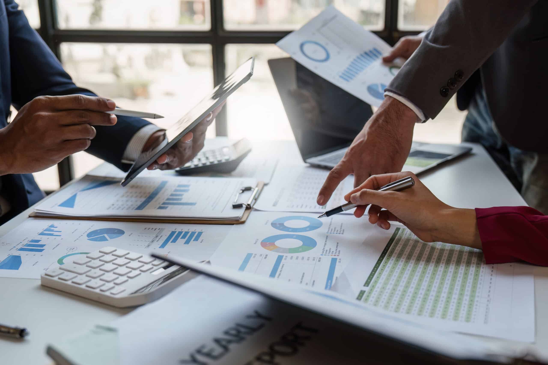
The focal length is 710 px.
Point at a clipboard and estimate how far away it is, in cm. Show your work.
Pixel: (168, 220)
Edges: (28, 215), (252, 209)
Span in the image = sqrt((252 - 28)^2 + (215 - 209)^2) = 224 px
True span: about 28.3 cm
Distance = focal length * true span / span in the image = 710 * 28.3 / 224 = 89.7 cm
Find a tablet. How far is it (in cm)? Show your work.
Pixel: (193, 117)
Edges: (120, 184), (254, 61)
Span in the image = sqrt((254 - 120)^2 + (184 - 61)^2) = 182 px
True span: about 23.8 cm
Distance = focal length * true span / span in the image = 710 * 23.8 / 182 = 92.8 cm
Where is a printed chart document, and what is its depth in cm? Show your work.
Pixel: (149, 198)
Edges: (35, 209), (256, 185)
Span in the image = sqrt((256 - 35)^2 + (209 - 185)^2) = 222 px
True span: about 29.8 cm
Distance = focal length * true span / span in the image = 710 * 29.8 / 222 = 95.3 cm
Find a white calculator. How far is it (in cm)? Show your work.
Pixel: (116, 277)
Edges: (41, 276), (194, 276)
Span in the image = 194 - 41 = 153 px
True span: about 15.4 cm
Distance = focal length * true span / span in the image = 710 * 15.4 / 153 = 71.5 cm
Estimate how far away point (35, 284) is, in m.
0.738
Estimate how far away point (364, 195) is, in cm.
82.0
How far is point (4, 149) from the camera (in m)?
0.865
